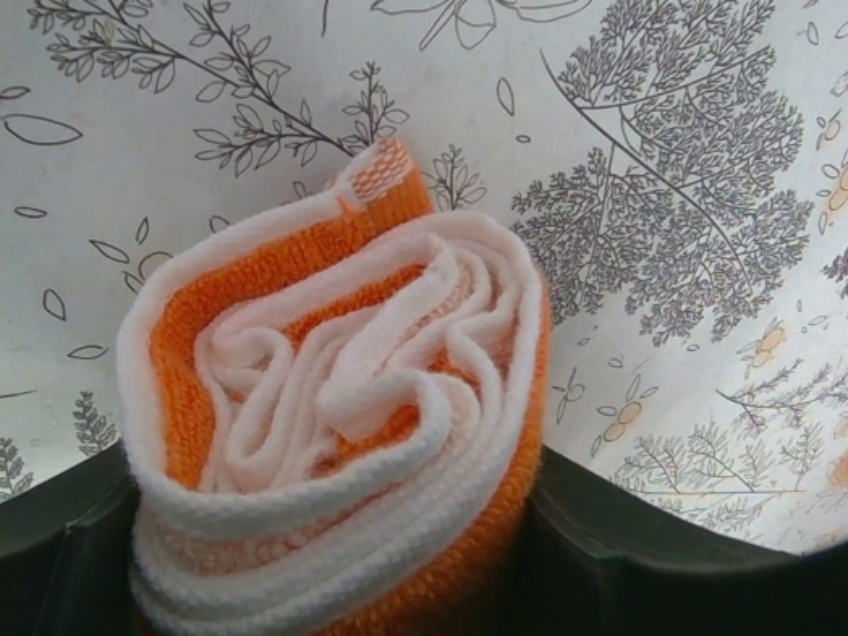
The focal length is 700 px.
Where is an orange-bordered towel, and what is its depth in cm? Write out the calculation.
Position in the image: (335, 335)
Edge pixels: (123, 418), (539, 418)
Apparent size = 539 - 123 = 416 px
Actual size ≈ 6.0 cm
Depth = focal length · actual size / apparent size = 700 · 6.0 / 416 = 10.1 cm
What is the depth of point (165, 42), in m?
0.109
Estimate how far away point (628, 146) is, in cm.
16.2
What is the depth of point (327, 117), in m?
0.127
